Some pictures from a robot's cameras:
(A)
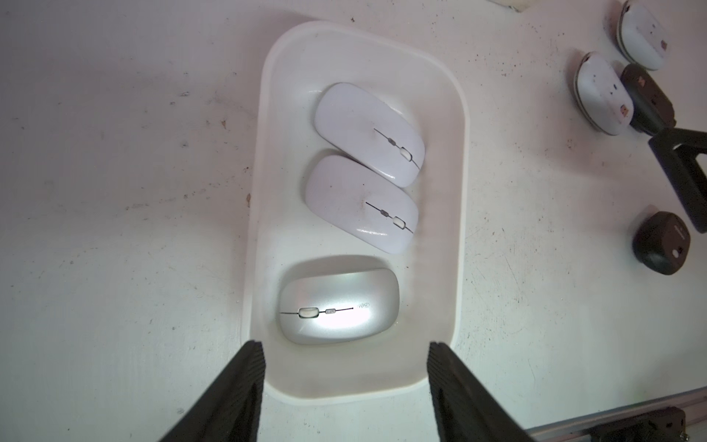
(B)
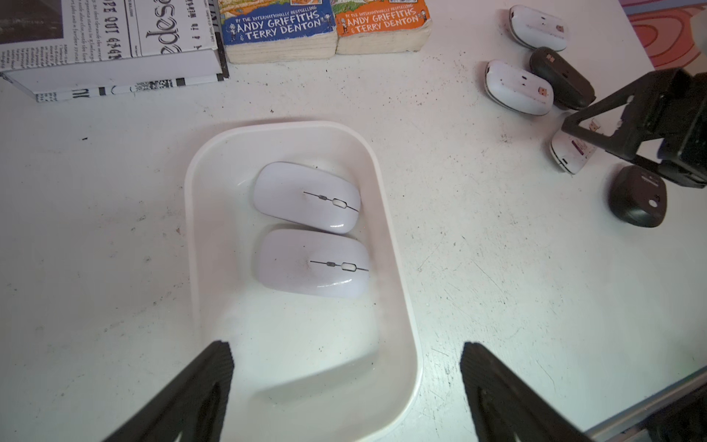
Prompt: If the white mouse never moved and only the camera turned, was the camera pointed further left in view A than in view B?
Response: no

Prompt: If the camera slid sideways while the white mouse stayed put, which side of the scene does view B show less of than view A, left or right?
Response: right

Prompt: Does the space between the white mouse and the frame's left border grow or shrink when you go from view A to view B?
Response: grow

